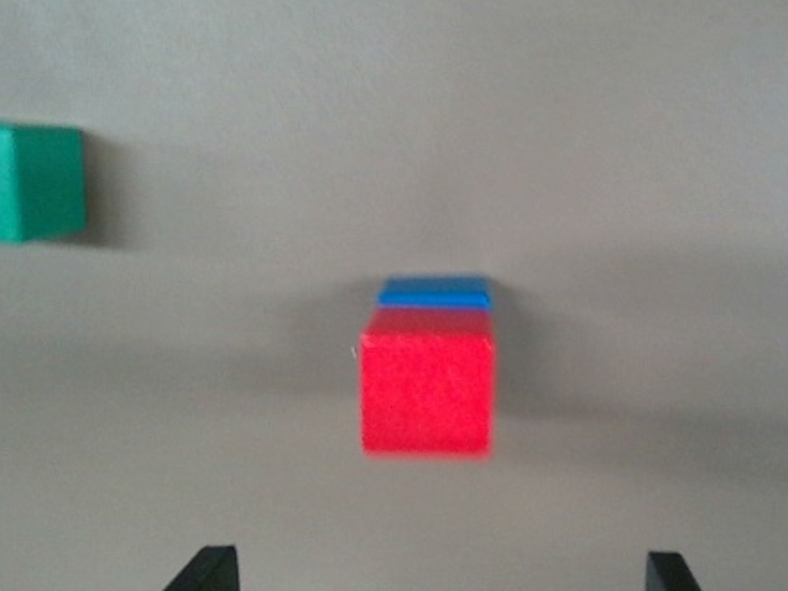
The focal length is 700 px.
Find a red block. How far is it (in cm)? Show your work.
Pixel: (425, 357)
Opposite edges: (427, 308), (427, 453)
Size in pixels = 453 - 308 = 145 px
Actual size ≈ 5.8 cm
Depth = focal length × actual size / size in pixels = 700 × 5.8 / 145 = 28.0 cm
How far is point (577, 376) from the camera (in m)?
0.361
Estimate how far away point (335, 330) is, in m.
0.353
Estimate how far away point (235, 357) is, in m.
0.356
